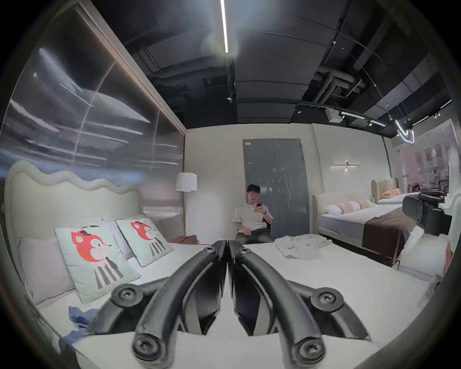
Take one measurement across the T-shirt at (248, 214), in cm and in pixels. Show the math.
Real size: about 48.6 cm
Opposite edges: (235, 208), (265, 223)
Size in pixels = sqrt((265 - 235)^2 + (223 - 208)^2) = 34 px
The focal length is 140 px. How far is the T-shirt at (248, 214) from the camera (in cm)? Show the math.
Depth = focal length * real size / size in pixels = 140 * 48.6 / 34 = 200.1 cm
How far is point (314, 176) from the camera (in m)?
2.855
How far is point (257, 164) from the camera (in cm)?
297.3
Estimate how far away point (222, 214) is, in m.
2.858
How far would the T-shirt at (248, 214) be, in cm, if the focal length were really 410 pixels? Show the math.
Depth = focal length * real size / size in pixels = 410 * 48.6 / 34 = 586.1 cm
